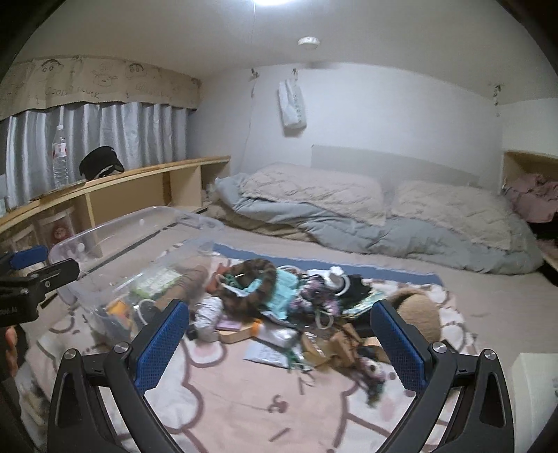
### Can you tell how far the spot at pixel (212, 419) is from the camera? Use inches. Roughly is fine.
Looking through the camera, the spot at pixel (212, 419) is about 9 in away.

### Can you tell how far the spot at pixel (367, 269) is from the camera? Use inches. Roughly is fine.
Looking through the camera, the spot at pixel (367, 269) is about 26 in away.

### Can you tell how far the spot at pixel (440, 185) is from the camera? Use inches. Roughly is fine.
Looking through the camera, the spot at pixel (440, 185) is about 35 in away.

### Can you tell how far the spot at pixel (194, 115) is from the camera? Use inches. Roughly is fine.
Looking through the camera, the spot at pixel (194, 115) is about 52 in away.

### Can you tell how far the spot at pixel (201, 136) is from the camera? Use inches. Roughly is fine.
Looking through the camera, the spot at pixel (201, 136) is about 54 in away.

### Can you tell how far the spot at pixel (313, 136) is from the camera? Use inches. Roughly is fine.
Looking through the camera, the spot at pixel (313, 136) is about 47 in away.

